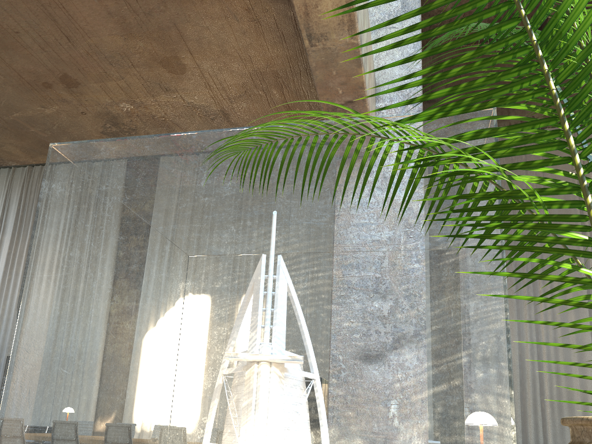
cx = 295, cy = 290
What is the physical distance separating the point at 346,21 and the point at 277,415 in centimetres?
3428

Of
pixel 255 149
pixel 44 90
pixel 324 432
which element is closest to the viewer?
pixel 255 149

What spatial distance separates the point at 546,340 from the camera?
11.5 m

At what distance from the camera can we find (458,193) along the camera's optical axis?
48 cm

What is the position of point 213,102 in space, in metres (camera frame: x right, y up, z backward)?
(-0.73, 1.68, -4.53)

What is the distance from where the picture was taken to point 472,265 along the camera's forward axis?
47.6 metres

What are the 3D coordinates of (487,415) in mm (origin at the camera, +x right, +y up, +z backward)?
(19521, -12700, -51751)

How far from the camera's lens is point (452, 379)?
198ft

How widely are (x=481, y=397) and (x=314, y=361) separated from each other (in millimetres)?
20292

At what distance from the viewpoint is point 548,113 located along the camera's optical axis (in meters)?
0.41

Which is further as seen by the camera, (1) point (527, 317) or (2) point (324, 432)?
(2) point (324, 432)

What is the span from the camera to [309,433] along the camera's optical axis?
35301mm

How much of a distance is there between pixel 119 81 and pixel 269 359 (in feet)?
109

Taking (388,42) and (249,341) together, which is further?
(249,341)

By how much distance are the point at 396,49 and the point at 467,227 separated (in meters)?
45.9

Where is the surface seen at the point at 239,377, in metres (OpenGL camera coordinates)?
(-4.10, -6.27, -36.55)

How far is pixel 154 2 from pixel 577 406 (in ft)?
36.8

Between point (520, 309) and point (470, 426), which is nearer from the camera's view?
point (520, 309)

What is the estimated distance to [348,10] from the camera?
0.41m

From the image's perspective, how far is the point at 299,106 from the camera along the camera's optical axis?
452 cm

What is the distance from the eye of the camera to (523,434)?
36.3 ft

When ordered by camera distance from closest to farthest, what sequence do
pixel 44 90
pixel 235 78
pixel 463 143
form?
pixel 235 78 < pixel 44 90 < pixel 463 143

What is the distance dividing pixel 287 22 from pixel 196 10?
639 millimetres
